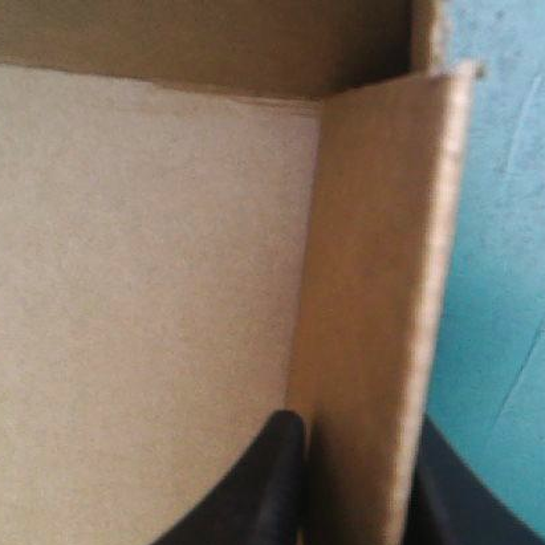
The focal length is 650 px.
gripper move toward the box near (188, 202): left 4 cm, then up 3 cm, then forward 7 cm
